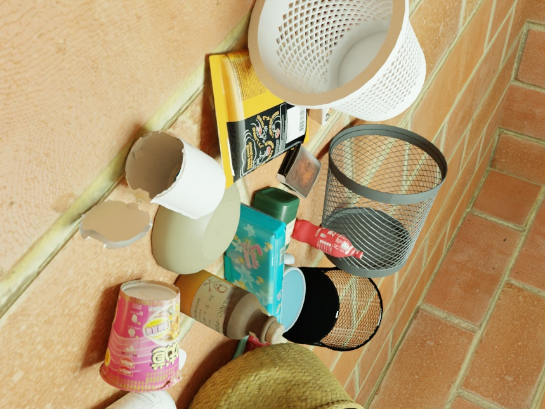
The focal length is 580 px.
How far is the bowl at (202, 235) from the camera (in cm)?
75.4
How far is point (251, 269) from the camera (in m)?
0.88
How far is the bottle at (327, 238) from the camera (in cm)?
106.4
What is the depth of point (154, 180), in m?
0.58
